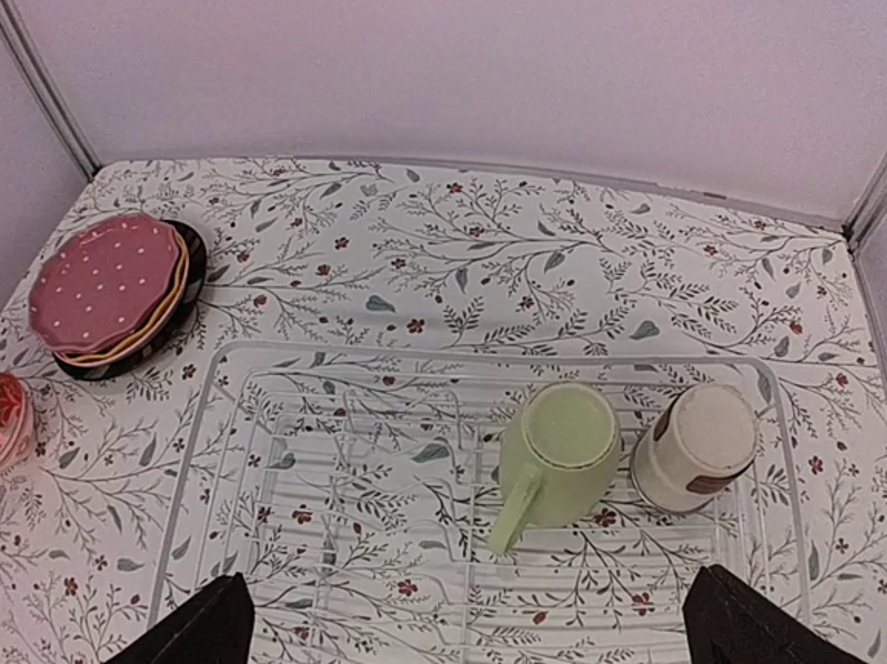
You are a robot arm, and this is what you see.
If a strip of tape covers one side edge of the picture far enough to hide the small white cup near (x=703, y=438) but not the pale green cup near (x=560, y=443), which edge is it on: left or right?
right
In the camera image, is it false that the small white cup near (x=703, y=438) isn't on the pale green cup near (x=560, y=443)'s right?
yes
